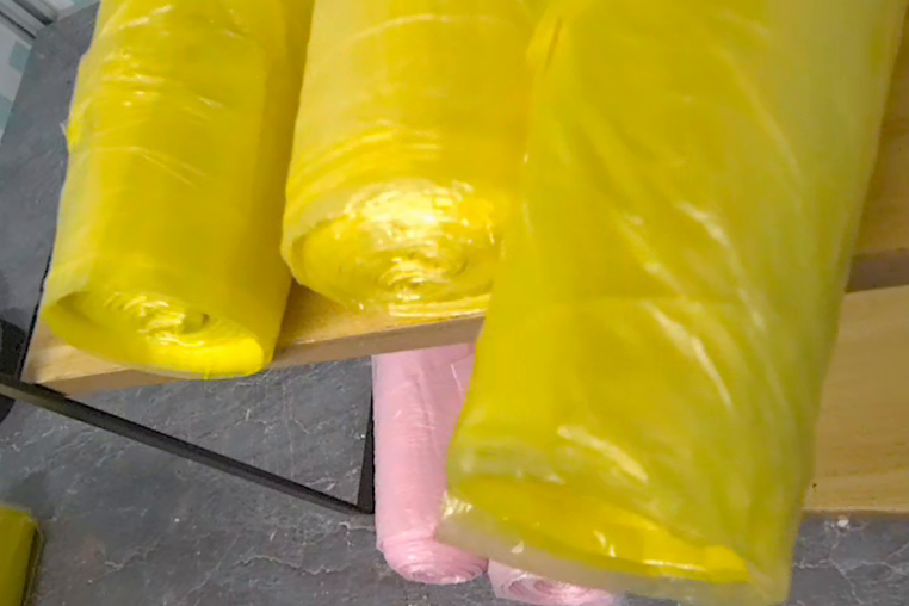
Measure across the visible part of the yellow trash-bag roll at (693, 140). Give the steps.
Physical span ≈ 4.6 cm
Opposite edges: (533, 106), (870, 178)
Apparent span = sqrt((870 - 533)^2 + (178 - 106)^2) = 345 px
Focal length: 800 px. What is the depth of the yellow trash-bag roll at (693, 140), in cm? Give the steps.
Distance from the camera = focal length * physical span / apparent span = 800 * 4.6 / 345 = 10.7 cm
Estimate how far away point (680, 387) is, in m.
0.091
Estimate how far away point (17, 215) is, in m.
0.683
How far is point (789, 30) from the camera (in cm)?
10.1
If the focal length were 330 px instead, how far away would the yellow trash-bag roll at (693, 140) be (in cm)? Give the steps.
Distance from the camera = focal length * physical span / apparent span = 330 * 4.6 / 345 = 4.4 cm
